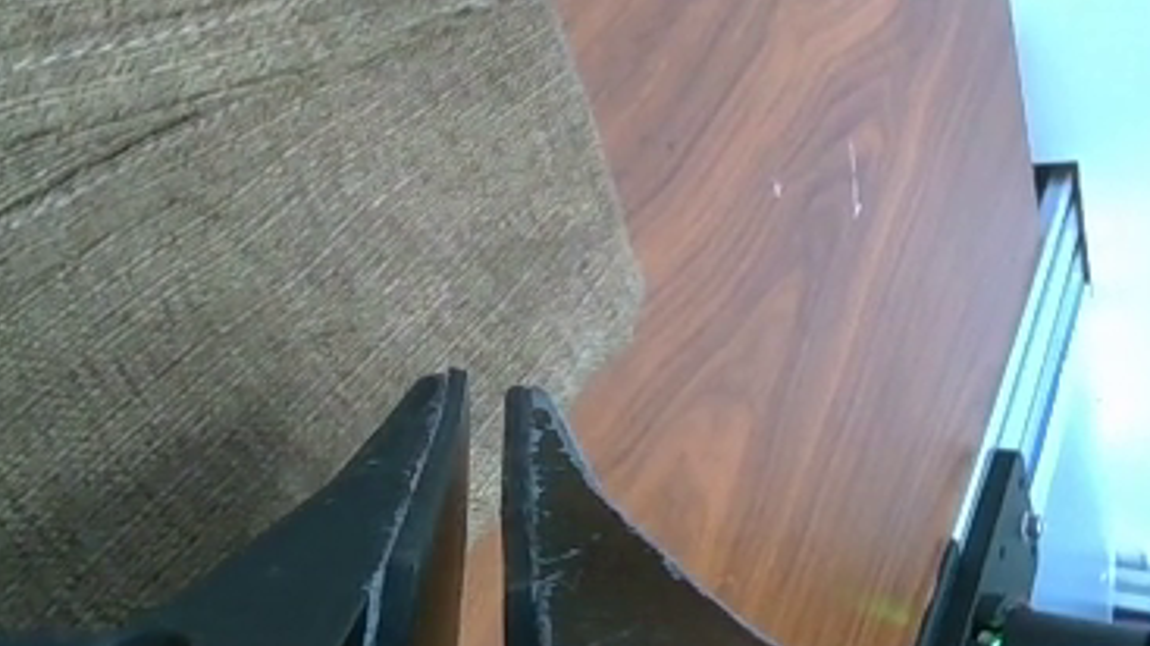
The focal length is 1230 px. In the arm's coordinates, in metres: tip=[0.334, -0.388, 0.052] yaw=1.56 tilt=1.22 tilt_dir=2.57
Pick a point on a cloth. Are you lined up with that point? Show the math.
Cloth: pixel (42, 127)
Where the gripper would land if lowered straight down: (295, 397)
Offset right in the image ≈ -0.042 m
Offset up in the image ≈ 0.032 m
Image right, in the arm's axes = (cos(yaw), sin(yaw)) = (cos(1.56), sin(1.56)) = (0.011, 1.000)
Image up, in the arm's axes = (-sin(yaw), cos(yaw)) = (-1.000, 0.011)
Move = offset right * image right + offset up * image up = -0.042 * (0.011, 1.000) + 0.032 * (-1.000, 0.011) = (-0.032, -0.042) m
Target = tip + move = (0.334, -0.388) + (-0.032, -0.042) = (0.302, -0.430) m
Distance to move = sqrt((-0.032)^2 + (-0.042)^2) = 0.053 m
Lined up (within 0.02 m)? 0.053 >= 0.02, so no
